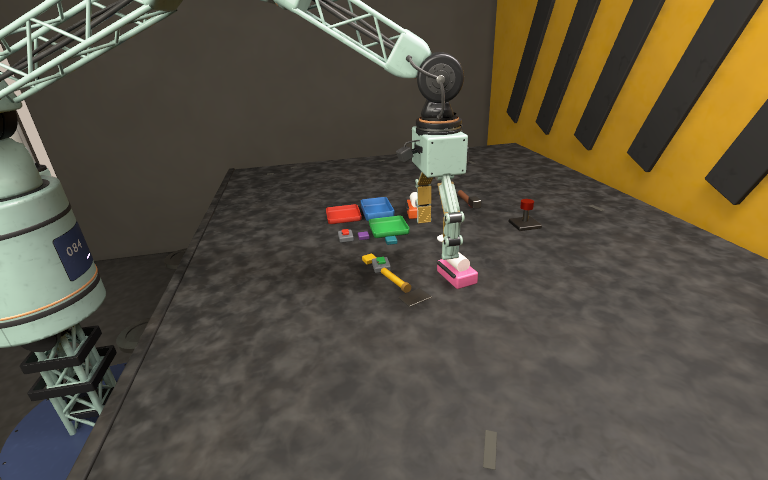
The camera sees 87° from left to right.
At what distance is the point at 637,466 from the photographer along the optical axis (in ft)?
1.720

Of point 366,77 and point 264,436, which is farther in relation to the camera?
point 366,77

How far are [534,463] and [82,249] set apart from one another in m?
1.147

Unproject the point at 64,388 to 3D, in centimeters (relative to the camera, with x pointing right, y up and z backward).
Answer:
(-88.3, -41.0, -111.9)

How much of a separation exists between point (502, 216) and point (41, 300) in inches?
48.65

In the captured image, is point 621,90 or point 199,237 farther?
point 621,90

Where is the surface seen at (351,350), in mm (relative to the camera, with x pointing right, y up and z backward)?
(-60, -203, -743)

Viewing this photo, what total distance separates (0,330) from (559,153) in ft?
7.320

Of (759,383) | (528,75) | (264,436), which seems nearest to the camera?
(264,436)

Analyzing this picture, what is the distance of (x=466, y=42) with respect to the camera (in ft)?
8.619

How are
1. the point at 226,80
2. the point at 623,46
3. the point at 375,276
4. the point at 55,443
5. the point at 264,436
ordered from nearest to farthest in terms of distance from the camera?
the point at 264,436, the point at 375,276, the point at 55,443, the point at 623,46, the point at 226,80

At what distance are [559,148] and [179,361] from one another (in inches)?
77.85

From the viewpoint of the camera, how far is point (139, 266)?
2693 millimetres

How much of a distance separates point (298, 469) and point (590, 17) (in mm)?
1989

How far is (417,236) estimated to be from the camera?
1.153 m

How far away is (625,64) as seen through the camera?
1.569 m

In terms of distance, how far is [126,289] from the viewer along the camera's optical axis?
244.2cm

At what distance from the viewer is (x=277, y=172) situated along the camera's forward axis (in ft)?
5.842

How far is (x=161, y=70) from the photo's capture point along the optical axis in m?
2.369

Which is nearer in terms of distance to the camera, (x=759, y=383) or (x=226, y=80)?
(x=759, y=383)

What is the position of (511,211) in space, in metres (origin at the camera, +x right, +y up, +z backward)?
(0.404, 0.090, -1.283)

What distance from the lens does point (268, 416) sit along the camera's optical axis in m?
0.620

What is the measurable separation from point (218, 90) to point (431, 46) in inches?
53.57
